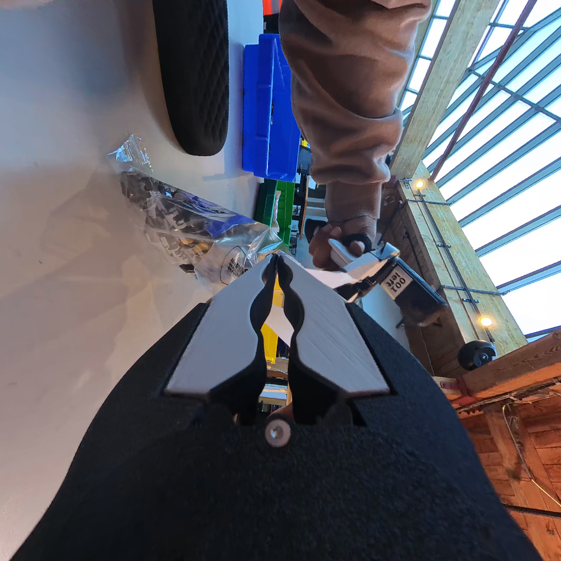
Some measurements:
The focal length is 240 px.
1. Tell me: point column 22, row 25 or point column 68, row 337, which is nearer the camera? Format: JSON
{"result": "point column 22, row 25"}
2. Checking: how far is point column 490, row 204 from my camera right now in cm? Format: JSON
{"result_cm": 452.3}
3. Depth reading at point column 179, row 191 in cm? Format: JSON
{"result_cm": 15.8}
